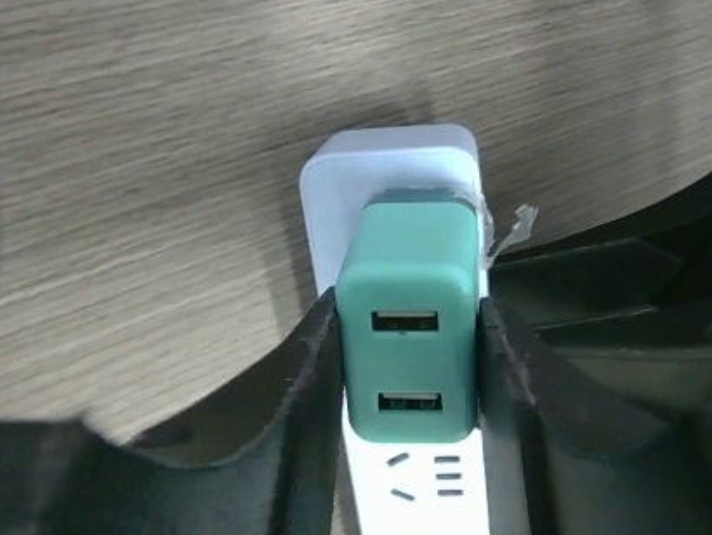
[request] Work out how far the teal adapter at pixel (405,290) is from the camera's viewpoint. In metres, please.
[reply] 0.125m.
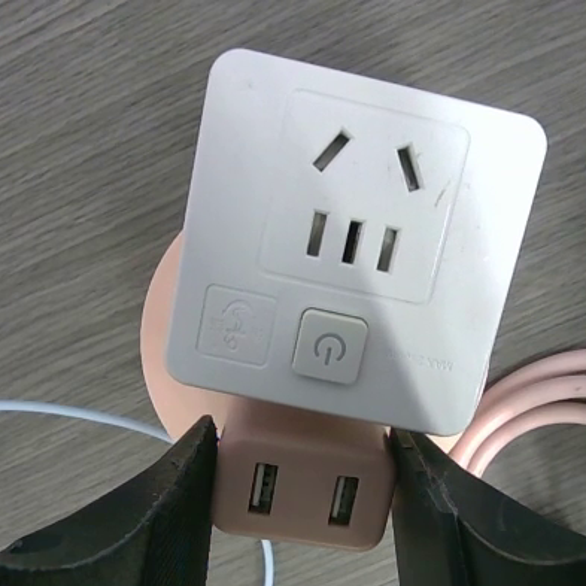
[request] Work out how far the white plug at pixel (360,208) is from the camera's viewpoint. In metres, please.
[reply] 0.100m.
